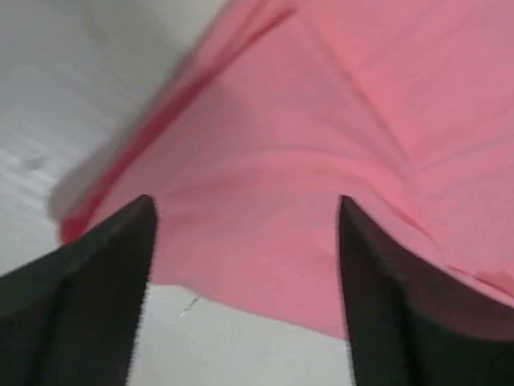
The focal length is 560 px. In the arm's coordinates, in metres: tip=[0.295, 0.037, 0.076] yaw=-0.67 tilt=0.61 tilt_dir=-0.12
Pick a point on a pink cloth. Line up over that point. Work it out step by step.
Pink cloth: at (494, 52)
Where the gripper would land: (150, 96)
Error right in the picture ≈ 0.182 m
Error up in the picture ≈ -0.022 m, after correcting for the viewing angle (in raw pixels, the point is above the landing spot)
Picture right, in the arm's axes = (cos(yaw), sin(yaw)) = (cos(-0.67), sin(-0.67)) = (0.784, -0.621)
Picture up, in the arm's axes = (-sin(yaw), cos(yaw)) = (0.621, 0.784)
Move = error right × picture right + error up × picture up = 0.182 × (0.784, -0.621) + (-0.022) × (0.621, 0.784) = (0.129, -0.130) m
Target = tip + move = (0.295, 0.037) + (0.129, -0.130) = (0.424, -0.093) m
Distance to move = √(0.129² + (-0.130)²) = 0.183 m
Already lined up (within 0.02 m)? 0.183 ≥ 0.02, so no
